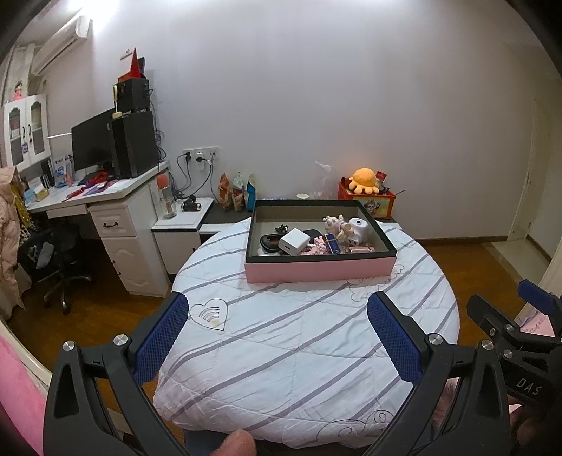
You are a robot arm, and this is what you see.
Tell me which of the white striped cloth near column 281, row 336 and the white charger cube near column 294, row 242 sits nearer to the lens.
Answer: The white striped cloth is nearer.
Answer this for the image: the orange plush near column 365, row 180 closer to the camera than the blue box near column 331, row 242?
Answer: No
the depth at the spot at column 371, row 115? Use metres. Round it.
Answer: That's 1.13 metres.
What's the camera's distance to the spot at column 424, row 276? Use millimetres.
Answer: About 368 millimetres from the camera.
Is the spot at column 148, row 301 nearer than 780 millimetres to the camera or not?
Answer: No
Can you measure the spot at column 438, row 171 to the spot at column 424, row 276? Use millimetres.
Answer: About 1437 millimetres, straight-line.
